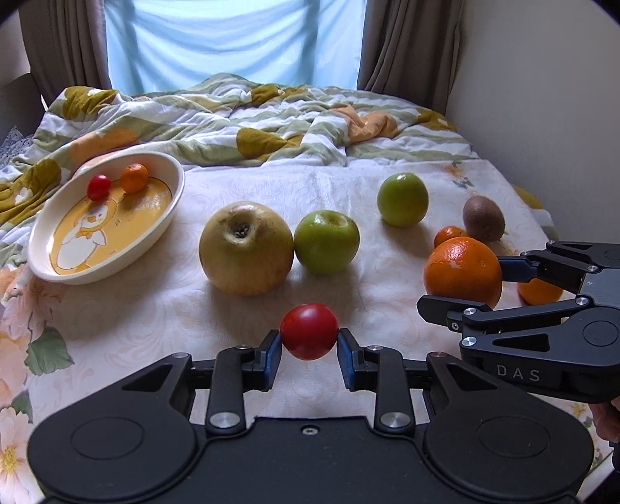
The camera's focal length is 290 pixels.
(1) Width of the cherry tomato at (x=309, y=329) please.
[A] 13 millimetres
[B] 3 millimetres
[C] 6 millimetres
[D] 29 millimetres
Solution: [D]
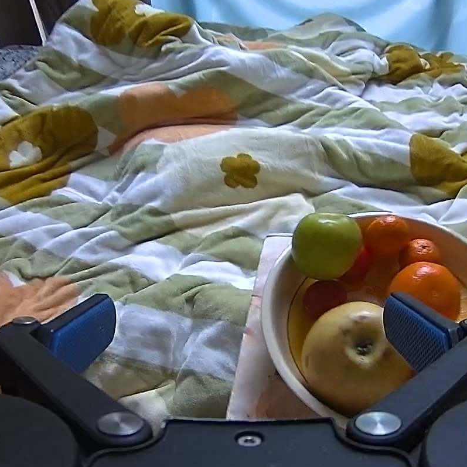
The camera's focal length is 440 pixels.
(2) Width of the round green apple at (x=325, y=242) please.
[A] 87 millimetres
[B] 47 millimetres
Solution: [B]
